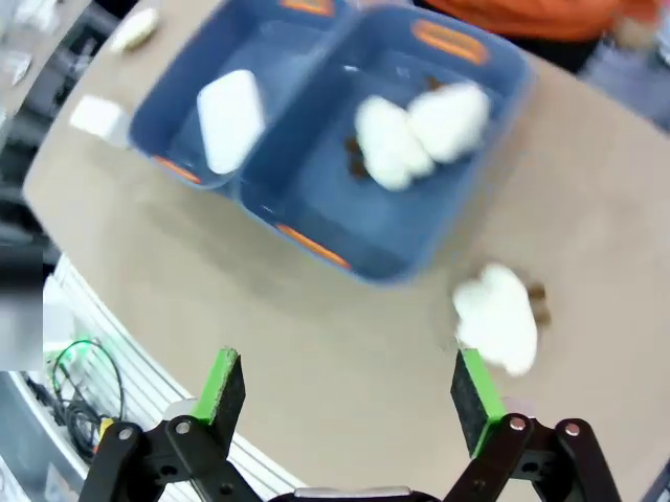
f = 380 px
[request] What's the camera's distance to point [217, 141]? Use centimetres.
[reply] 41 centimetres
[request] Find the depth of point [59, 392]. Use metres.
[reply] 0.61 metres
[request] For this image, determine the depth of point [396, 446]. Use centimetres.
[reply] 37 centimetres
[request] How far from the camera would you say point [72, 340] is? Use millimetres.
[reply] 675 millimetres
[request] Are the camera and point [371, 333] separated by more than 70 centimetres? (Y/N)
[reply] N
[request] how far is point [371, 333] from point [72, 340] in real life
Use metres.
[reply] 0.68 metres
